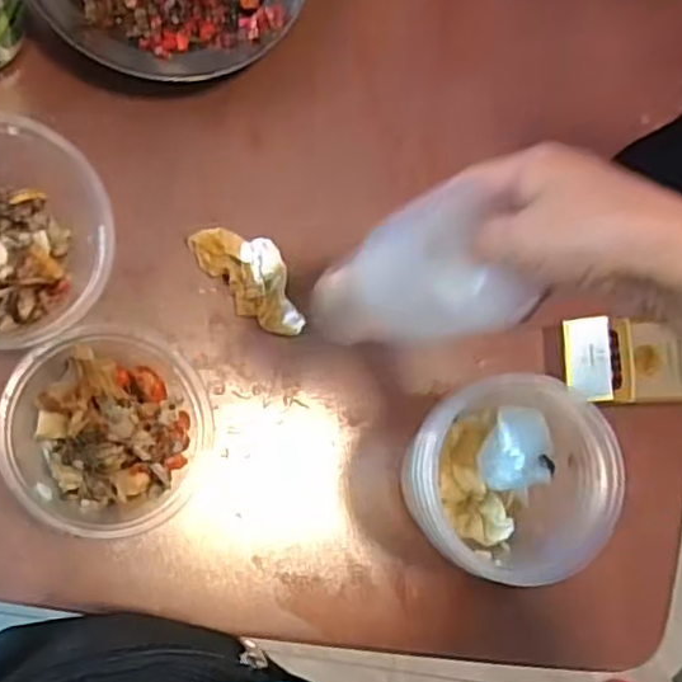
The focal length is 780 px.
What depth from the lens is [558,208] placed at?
34.9 cm

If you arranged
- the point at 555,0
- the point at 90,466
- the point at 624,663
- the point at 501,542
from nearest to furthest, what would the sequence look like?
the point at 90,466
the point at 501,542
the point at 624,663
the point at 555,0

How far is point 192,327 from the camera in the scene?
49.9cm

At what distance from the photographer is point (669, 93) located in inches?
25.28

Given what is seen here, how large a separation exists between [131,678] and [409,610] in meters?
0.242

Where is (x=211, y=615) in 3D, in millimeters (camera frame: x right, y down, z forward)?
(-80, 172, 466)

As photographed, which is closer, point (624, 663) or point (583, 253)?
point (583, 253)

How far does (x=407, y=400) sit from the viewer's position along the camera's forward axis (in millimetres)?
539

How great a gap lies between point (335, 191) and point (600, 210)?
0.779 feet

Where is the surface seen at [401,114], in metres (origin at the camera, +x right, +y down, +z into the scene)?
(0.036, -0.150, 0.574)

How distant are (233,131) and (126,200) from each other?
0.088 meters

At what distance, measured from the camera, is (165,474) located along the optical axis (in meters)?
0.428

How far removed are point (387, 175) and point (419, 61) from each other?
86 mm

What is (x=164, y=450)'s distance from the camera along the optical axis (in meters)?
0.432

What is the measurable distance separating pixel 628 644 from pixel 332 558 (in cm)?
21.9

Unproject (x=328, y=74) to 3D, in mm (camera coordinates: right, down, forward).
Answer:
(-14, -178, 565)

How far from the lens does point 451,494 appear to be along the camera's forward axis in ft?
1.623

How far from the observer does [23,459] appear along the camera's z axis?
43.7 cm

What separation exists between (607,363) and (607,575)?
0.474 feet

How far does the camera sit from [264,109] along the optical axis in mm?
546

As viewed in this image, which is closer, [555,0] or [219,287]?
[219,287]

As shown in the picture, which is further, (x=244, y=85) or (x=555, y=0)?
(x=555, y=0)

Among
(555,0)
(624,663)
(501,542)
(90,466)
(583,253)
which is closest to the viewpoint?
(583,253)
